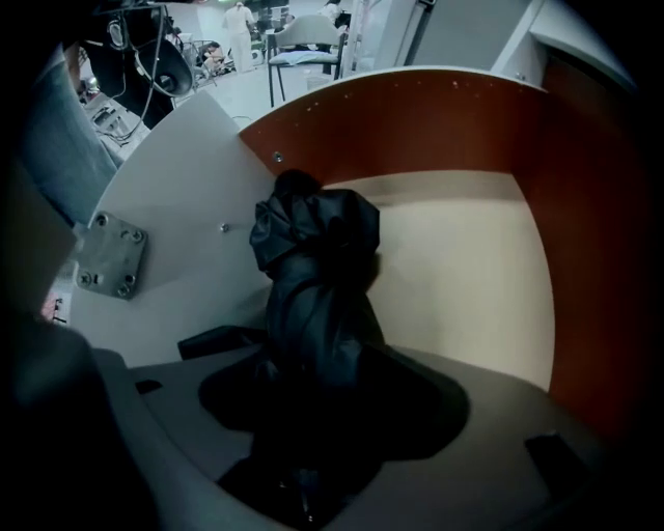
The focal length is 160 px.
measured depth of the black folded umbrella near (x=316, y=279)	10 centimetres
the open drawer near (x=466, y=279)/pixel (x=328, y=162) farther from lens	Pixel (x=328, y=162)
viewer distance to pixel (x=375, y=257)	13 centimetres
pixel (x=379, y=163) range from camera	14 centimetres
